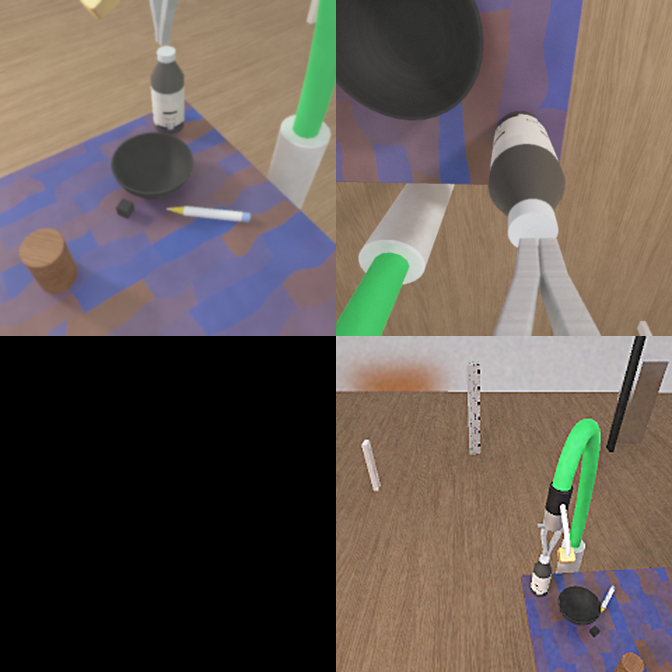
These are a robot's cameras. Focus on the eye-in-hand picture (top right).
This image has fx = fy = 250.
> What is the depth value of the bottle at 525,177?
That's 0.17 m.
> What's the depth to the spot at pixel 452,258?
It's roughly 1.53 m from the lens.
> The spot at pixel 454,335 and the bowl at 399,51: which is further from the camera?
It's the spot at pixel 454,335.
